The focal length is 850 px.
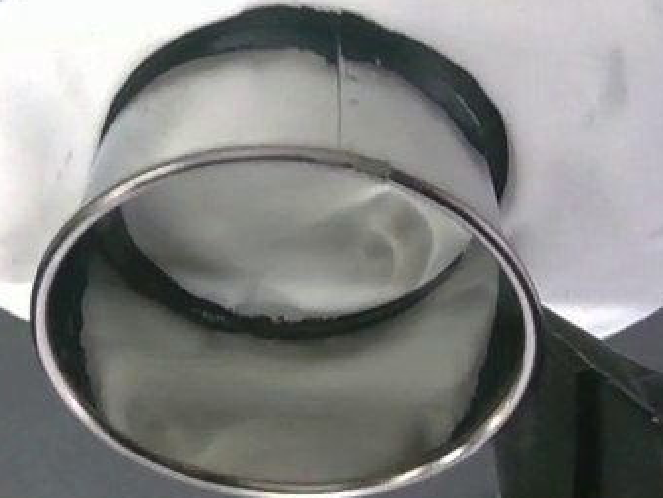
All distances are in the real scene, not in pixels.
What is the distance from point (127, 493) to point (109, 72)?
0.408 feet

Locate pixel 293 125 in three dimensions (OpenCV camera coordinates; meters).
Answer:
(-0.005, -0.016, 0.109)

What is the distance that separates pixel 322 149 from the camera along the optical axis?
10.7 cm

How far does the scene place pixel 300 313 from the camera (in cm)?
14.9

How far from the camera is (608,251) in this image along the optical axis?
0.483 ft

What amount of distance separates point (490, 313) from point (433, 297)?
1.3cm

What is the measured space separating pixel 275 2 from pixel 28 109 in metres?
0.048

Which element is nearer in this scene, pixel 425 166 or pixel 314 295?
pixel 425 166

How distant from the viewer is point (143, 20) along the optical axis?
0.129 meters

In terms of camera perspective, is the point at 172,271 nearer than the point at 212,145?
No

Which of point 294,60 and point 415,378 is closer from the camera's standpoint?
point 294,60

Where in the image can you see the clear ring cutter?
(281, 489)

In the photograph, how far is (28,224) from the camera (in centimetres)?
15.6

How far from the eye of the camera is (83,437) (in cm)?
20.2

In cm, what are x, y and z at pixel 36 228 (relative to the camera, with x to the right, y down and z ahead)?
(-5.6, -0.4, 15.7)

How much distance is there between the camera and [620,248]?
0.147 m

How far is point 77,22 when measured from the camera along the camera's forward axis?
0.130 metres
